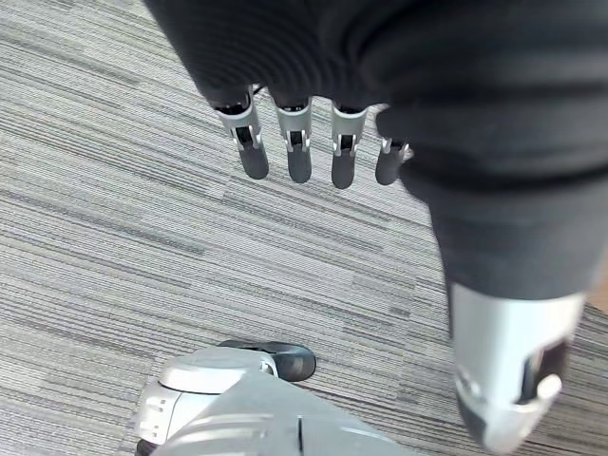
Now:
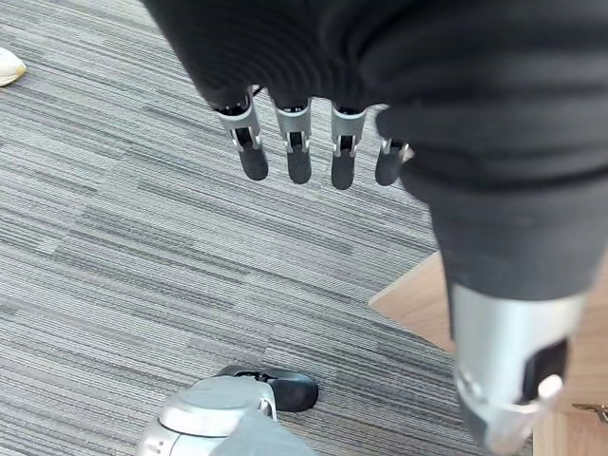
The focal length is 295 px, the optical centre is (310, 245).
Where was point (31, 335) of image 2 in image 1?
[219, 273]
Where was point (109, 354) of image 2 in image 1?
[289, 289]
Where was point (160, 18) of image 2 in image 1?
on the gripper
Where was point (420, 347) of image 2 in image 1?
hidden
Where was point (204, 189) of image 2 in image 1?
hidden
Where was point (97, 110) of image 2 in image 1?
hidden
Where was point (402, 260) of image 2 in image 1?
hidden
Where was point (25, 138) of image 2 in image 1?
[162, 76]
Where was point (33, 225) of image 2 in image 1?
[196, 170]
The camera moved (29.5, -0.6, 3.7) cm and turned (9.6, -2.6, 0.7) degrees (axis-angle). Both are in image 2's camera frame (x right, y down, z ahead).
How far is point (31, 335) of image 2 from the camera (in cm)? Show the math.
In image 1: (219, 273)
Lens distortion: small
With the camera's turn undone = (219, 273) rotated by (-9.6, 2.6, -0.7) degrees = (232, 325)
Shift in x = 232 - 31 = 201 px
Pixels from centre = 232 - 310 = -78 px
Depth = (focal length * move right - pixels from centre * move ahead) / shift = (295 * 29.5 - (-78) * 3.7) / 201 = (8702.5 - (-288.6)) / 201 = 8991.1 / 201 = 44.7 cm
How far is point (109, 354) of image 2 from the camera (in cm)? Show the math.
In image 1: (289, 289)
Lens distortion: small
With the camera's turn undone = (289, 289) rotated by (-9.6, 2.6, -0.7) degrees = (303, 341)
Shift in x = 303 - 109 = 194 px
Pixels from centre = 303 - 310 = -7 px
Depth = (focal length * move right - pixels from centre * move ahead) / shift = (295 * 29.5 - (-7) * 3.7) / 194 = (8702.5 - (-25.9)) / 194 = 8728.4 / 194 = 45.0 cm
